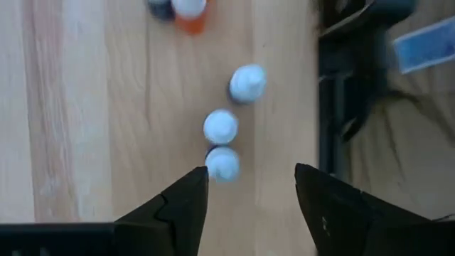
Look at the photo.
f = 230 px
The gripper is, relative to the white cap at (222,123) in this image, on the right.
Along the image's vertical axis, the small bottle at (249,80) is displaced from the white cap at (222,123) in this direction: up.
